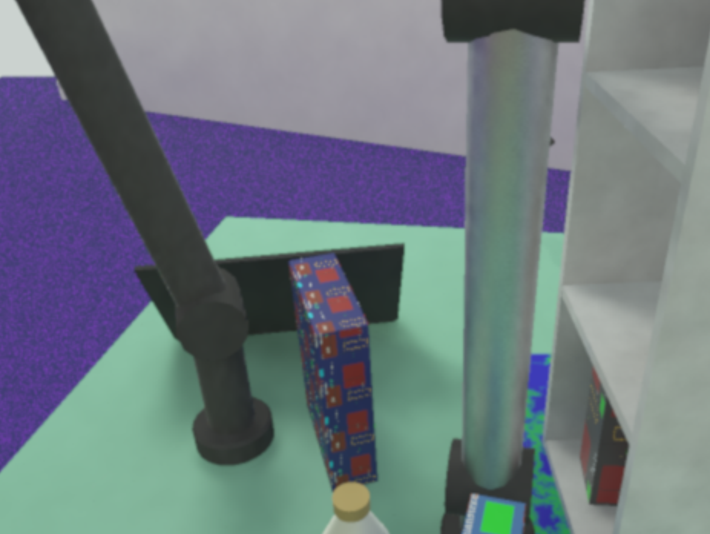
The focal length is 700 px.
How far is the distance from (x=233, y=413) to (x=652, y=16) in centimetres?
60.4

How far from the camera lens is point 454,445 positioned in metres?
0.661

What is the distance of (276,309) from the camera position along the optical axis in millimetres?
1024

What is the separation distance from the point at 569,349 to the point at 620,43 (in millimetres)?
325

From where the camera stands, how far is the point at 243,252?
1337 mm

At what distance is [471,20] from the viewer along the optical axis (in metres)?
0.404

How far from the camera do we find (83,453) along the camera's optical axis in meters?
0.882

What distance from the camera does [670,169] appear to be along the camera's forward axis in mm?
442

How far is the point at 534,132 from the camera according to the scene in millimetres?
442

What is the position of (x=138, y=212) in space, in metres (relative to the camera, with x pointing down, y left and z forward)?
(-0.053, 0.212, 0.691)

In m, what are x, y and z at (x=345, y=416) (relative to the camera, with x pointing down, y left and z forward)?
(0.162, 0.010, 0.749)

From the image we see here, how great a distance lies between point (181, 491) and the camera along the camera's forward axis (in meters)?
0.815

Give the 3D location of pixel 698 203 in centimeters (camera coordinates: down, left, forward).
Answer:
(-3.8, -20.8, 41.9)

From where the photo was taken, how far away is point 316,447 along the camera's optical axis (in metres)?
0.865
